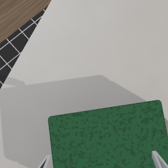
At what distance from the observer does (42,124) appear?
0.220 meters

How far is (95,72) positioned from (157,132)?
9.2cm

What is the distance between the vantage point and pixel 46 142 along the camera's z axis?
21.7cm

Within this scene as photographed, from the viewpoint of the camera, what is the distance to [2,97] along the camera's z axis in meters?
0.227

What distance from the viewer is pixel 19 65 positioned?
23.2 cm

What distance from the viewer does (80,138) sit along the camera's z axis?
181 millimetres

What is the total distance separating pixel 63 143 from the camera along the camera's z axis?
18.2 centimetres

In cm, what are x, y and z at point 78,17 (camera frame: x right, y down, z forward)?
(-0.6, -7.7, 23.8)

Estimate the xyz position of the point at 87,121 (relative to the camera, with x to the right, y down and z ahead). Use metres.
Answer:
(0.003, 0.034, 0.184)

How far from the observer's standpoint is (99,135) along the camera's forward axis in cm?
18.1

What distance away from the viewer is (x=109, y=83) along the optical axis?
0.224 m

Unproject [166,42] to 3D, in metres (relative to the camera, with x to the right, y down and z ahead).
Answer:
(0.095, -0.048, 0.228)

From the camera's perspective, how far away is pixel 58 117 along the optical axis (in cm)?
18.6
